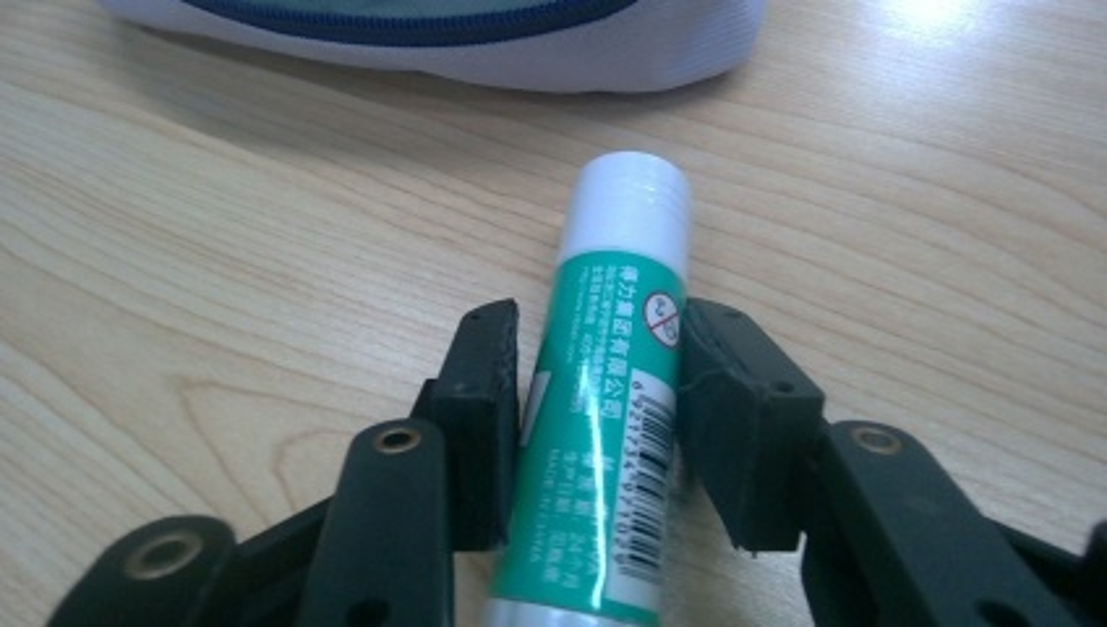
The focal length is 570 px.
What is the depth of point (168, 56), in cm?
18.5
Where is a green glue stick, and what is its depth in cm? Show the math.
Position in the image: (607, 393)
Opposite edges: (534, 388), (674, 401)
Size in the image = sqrt((674 - 534)^2 + (401 - 388)^2) = 141 px
Real size ≈ 2.1 cm
Depth = focal length * real size / size in the image = 570 * 2.1 / 141 = 8.5 cm
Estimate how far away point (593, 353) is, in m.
0.084
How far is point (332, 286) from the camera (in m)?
0.132
